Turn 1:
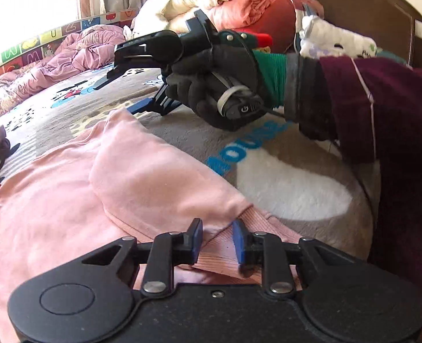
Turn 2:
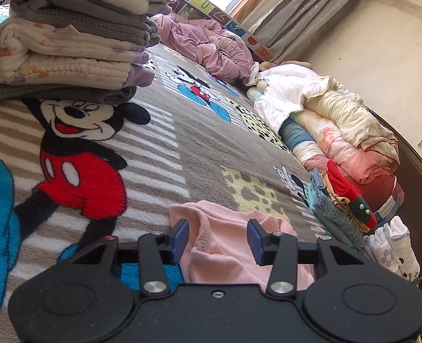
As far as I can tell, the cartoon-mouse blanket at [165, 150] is 0.285 metres from the camera.
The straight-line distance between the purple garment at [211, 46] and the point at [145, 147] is 1.190 metres.
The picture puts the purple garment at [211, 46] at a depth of 1.182 metres.
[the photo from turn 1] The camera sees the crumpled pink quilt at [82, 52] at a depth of 1.059 metres.
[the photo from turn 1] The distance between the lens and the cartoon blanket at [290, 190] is 0.194 metres.
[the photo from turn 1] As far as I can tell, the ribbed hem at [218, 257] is 0.133 metres from the camera.
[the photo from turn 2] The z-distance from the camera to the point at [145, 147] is 0.258 metres.
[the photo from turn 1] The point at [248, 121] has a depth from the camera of 0.254 metres.
